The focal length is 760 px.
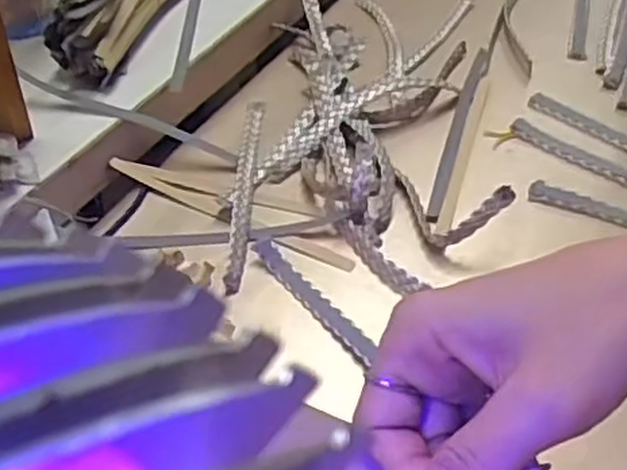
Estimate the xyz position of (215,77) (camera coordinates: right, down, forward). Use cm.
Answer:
(-7.7, -12.3, 59.9)

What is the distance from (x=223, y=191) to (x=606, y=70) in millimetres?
318

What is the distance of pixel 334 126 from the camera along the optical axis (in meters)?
0.541

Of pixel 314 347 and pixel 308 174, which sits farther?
pixel 308 174

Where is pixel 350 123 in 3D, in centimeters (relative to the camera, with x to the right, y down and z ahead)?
(2.6, -7.8, 54.0)

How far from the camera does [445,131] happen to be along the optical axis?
1.865ft

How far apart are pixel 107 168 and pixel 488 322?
0.363m

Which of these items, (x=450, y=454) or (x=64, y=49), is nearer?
(x=450, y=454)

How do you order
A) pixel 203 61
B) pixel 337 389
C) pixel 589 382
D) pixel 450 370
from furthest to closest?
pixel 203 61 → pixel 337 389 → pixel 450 370 → pixel 589 382

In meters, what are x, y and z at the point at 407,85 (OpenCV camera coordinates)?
(0.068, -0.108, 0.565)

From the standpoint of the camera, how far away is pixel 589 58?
627mm

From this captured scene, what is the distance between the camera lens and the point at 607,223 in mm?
491

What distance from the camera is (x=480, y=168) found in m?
0.532

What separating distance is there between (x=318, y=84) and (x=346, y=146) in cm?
5.8

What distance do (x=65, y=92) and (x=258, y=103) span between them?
0.143 m

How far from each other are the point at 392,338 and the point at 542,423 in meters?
0.056

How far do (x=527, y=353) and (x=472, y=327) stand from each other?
20mm

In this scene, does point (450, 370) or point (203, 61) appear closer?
point (450, 370)

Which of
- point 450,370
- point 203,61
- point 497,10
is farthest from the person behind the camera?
point 497,10

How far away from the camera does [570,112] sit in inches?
22.43

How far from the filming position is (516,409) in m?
0.211

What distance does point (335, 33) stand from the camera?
63.6cm

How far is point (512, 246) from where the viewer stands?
1.560 feet
